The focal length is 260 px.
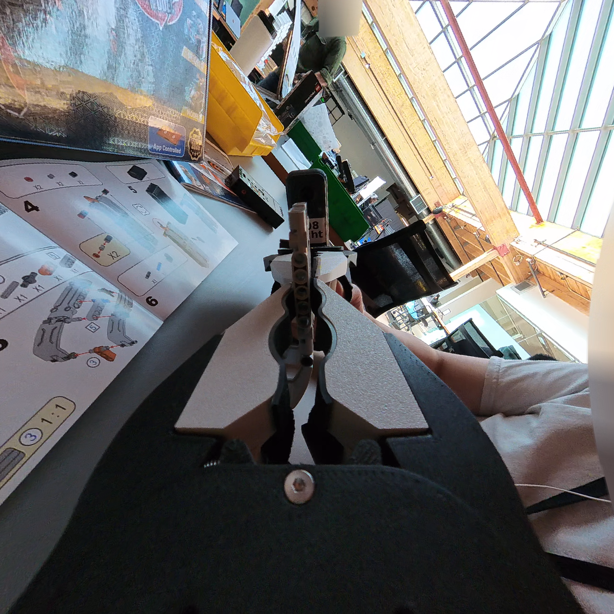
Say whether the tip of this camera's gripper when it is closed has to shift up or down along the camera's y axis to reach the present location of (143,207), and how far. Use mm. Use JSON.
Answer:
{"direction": "up", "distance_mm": 74}

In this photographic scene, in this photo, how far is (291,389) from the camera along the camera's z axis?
0.453 ft

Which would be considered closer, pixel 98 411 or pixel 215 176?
pixel 98 411

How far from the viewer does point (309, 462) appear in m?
0.22

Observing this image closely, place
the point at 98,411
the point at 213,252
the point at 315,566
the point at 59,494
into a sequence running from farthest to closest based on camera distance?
the point at 213,252, the point at 98,411, the point at 59,494, the point at 315,566

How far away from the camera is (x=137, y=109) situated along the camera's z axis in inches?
7.71

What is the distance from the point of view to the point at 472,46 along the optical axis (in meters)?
4.98

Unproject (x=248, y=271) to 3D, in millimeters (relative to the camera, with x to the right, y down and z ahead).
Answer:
(-72, -44, 317)

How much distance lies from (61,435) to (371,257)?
115.2 cm

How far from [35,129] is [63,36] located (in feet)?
0.17

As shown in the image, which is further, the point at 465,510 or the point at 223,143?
the point at 223,143

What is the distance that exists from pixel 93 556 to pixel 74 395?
9.7 centimetres

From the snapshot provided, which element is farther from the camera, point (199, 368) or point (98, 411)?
point (98, 411)

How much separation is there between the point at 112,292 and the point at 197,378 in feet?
0.36

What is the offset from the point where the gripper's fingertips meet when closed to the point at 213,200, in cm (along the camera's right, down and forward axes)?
(-12.6, -13.0, 19.6)

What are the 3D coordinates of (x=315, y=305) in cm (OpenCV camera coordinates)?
(0.4, -0.1, 12.6)

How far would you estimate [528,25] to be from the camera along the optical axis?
4.59 metres

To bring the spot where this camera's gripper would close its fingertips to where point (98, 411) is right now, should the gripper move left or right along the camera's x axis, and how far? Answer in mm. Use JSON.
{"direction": "left", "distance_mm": 101}

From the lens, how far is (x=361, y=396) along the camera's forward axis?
0.07 m

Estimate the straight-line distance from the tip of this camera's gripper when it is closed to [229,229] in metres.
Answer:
0.23

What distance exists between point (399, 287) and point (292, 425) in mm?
1134

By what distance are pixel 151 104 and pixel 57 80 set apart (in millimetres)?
74

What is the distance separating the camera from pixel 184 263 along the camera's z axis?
8.83 inches

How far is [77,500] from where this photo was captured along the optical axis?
105 millimetres

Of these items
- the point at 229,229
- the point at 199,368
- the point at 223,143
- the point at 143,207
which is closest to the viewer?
the point at 199,368

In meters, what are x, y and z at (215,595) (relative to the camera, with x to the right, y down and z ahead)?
(-0.014, 0.043, 0.038)

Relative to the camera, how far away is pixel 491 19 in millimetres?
4712
